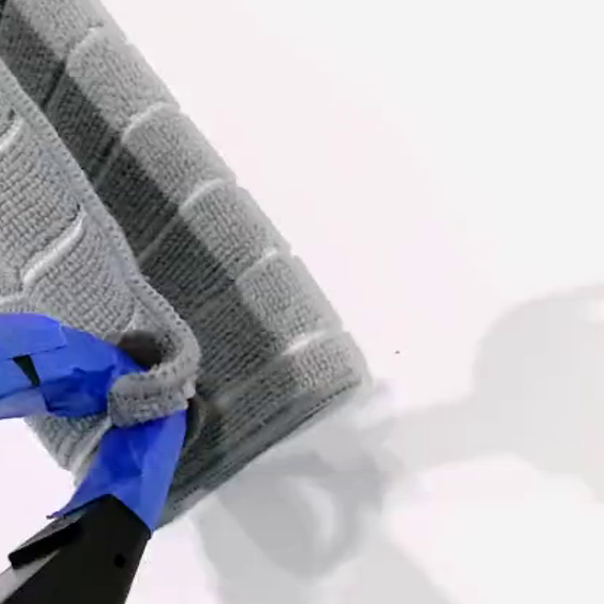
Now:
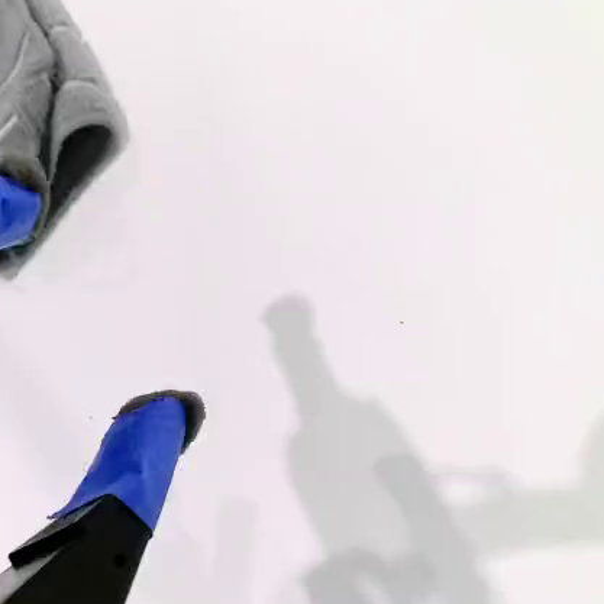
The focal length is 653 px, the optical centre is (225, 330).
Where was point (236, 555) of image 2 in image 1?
[193, 571]
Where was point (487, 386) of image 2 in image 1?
[469, 395]
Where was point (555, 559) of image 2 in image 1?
[537, 571]
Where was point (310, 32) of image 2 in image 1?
out of view
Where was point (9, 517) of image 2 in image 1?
out of view
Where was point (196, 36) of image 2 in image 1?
out of view
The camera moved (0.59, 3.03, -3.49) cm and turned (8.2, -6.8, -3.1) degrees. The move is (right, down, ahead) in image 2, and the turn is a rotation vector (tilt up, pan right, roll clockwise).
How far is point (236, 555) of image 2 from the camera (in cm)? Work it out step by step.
Match in image 1: (193, 571)
Lens distortion: small
Without the rotation = (193, 571) rotated by (-8.2, 6.8, 3.1) degrees = (255, 684)
Shift in y = 684 - 555 = 129 px
Pixels from centre = 684 - 330 = 354 px
Depth = (focal length * move down - pixels from centre * move ahead) / shift = (653 * 3.03 - 354 * (-3.49)) / 129 = (1978.59 - (-1235.46)) / 129 = 3214.05 / 129 = 24.9 cm
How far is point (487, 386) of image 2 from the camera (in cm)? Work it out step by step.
Match in image 1: (469, 395)
Lens distortion: small
Without the rotation = (469, 395) rotated by (-8.2, 6.8, 3.1) degrees = (563, 514)
Shift in y = 514 - 386 = 128 px
Pixels from centre = 514 - 330 = 184 px
Depth = (focal length * move down - pixels from centre * move ahead) / shift = (653 * 3.03 - 184 * (-3.49)) / 128 = (1978.59 - (-642.16)) / 128 = 2620.75 / 128 = 20.5 cm
